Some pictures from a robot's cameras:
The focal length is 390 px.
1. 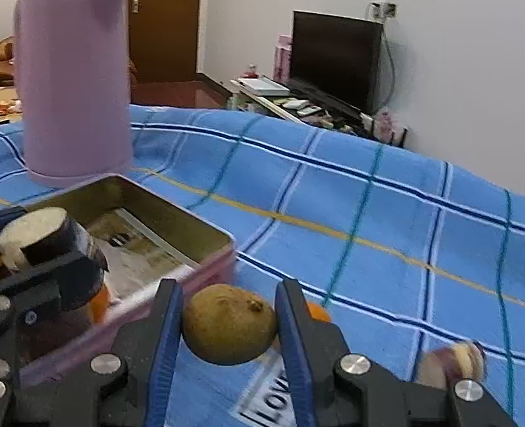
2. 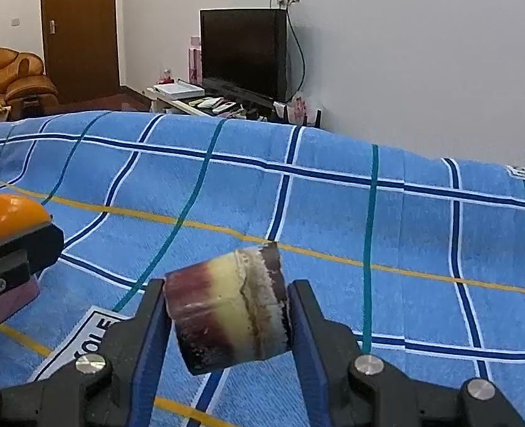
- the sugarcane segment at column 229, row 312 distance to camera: 10.4 cm
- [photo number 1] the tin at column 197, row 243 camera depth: 28.9 cm
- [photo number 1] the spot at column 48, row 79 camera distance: 33.7 cm
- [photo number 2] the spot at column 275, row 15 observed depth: 158.6 cm
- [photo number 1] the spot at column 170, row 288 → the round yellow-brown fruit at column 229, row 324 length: 2.1 cm
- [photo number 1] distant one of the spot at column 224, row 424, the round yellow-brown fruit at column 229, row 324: The spot at column 224, row 424
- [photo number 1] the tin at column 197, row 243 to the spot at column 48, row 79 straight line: 23.8 cm
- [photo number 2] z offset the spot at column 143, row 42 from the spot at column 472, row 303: 310.3 cm
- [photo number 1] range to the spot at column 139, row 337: 9.0 cm
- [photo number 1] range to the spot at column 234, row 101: 261.3 cm
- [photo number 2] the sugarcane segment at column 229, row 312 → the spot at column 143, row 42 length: 382.6 cm
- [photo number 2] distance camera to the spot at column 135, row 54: 357.1 cm
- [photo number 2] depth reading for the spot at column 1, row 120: 186.0 cm
